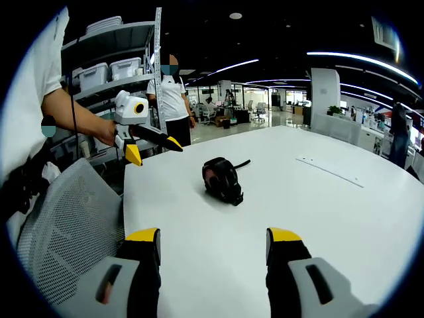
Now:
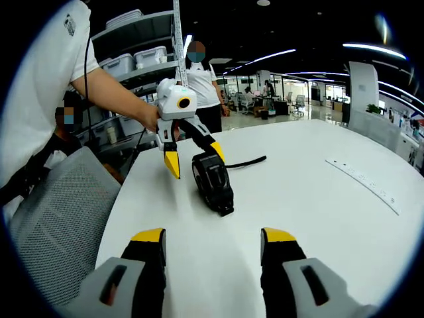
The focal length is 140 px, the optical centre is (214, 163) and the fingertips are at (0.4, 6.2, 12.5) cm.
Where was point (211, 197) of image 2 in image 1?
[225, 192]
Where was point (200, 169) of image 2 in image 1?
[216, 171]
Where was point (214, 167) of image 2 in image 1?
[229, 168]
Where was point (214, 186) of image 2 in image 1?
[230, 183]
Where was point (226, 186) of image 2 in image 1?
[237, 183]
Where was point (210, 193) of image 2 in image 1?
[225, 189]
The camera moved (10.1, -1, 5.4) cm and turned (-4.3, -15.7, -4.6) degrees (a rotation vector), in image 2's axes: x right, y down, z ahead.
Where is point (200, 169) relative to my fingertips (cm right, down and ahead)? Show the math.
Match in image 1: (216, 171)
Lens distortion: small
Without the rotation = (216, 171) rotated by (4.3, 15.7, 4.6) degrees = (255, 162)
Shift in x = 255 - 200 = 55 px
Pixels from centre = 255 - 214 = 41 px
Depth = (focal length * move right - pixels from centre * move ahead) / shift = (140 * 10.1 - 41 * 5.4) / 55 = (1414 - 221.4) / 55 = 1192.6 / 55 = 21.7 cm
Right of the camera = (x - centre x) * depth / focal length = (200 - 214) * 21.7 / 140 = -2.2 cm
Down from the camera = (y - centre y) * depth / focal length = (169 - 163) * 21.7 / 140 = 0.9 cm
Offset = (right, down, depth) - fingertips = (-2.2, 0.9, 21.7) - (0.4, 6.2, 12.5) = (-2.6, -5.3, 9.2) cm
Is that point where the fingertips would close? no
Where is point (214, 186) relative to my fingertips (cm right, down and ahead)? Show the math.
Match in image 1: (230, 183)
Lens distortion: small
Without the rotation = (230, 183) rotated by (4.3, 15.7, 4.6) degrees = (269, 176)
Shift in x = 269 - 214 = 55 px
Pixels from centre = 269 - 214 = 55 px
Depth = (focal length * move right - pixels from centre * move ahead) / shift = (140 * 10.1 - 55 * 5.4) / 55 = (1414 - 297) / 55 = 1117 / 55 = 20.3 cm
Right of the camera = (x - centre x) * depth / focal length = (214 - 214) * 20.3 / 140 = 0.0 cm
Down from the camera = (y - centre y) * depth / focal length = (186 - 163) * 20.3 / 140 = 3.3 cm
Offset = (right, down, depth) - fingertips = (0.0, 3.3, 20.3) - (0.4, 6.2, 12.5) = (-0.4, -2.9, 7.8) cm
Is that point where the fingertips would close? no
